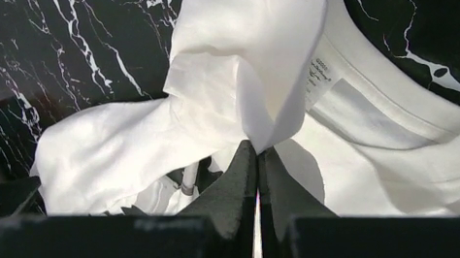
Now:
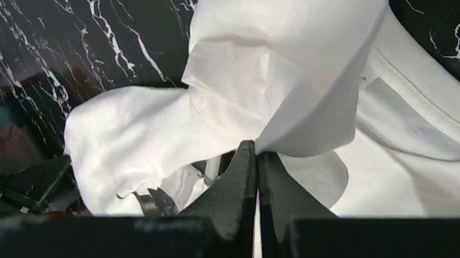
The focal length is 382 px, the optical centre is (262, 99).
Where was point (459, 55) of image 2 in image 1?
[408, 55]
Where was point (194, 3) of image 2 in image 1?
[173, 19]
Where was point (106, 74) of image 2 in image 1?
[81, 92]
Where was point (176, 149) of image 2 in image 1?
[153, 160]
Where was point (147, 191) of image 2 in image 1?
[121, 210]
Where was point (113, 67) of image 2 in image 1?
[89, 85]
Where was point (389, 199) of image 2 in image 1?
[356, 191]
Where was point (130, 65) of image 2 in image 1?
[107, 82]
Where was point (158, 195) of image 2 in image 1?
[133, 210]
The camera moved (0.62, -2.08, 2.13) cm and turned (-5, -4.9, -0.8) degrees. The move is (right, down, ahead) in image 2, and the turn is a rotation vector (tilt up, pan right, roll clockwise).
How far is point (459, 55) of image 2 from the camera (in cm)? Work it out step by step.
Same point in image 1: (408, 55)
Lens distortion: small
Corrected for the turn = (408, 55) rotated by (5, 4.9, 0.8) degrees = (450, 21)
Parallax in y = 21 - 55 = -34 px
Pixels from centre = 21 - 99 = -78 px
Depth = (focal length * move down - pixels from centre * move ahead) / parallax = (382 * (-2.08) - (-78) * 2.13) / (-34) = (-794.56 - (-166.14)) / (-34) = -628.42 / (-34) = 18.5 cm
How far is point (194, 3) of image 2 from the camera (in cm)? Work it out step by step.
Same point in image 1: (173, 19)
Lens distortion: small
Corrected for the turn = (173, 19) rotated by (5, 4.9, 0.8) degrees = (207, -16)
Parallax in y = -16 - 3 = -19 px
Pixels from centre = -16 - 99 = -115 px
Depth = (focal length * move down - pixels from centre * move ahead) / parallax = (382 * (-2.08) - (-115) * 2.13) / (-19) = (-794.56 - (-244.95)) / (-19) = -549.61 / (-19) = 28.9 cm
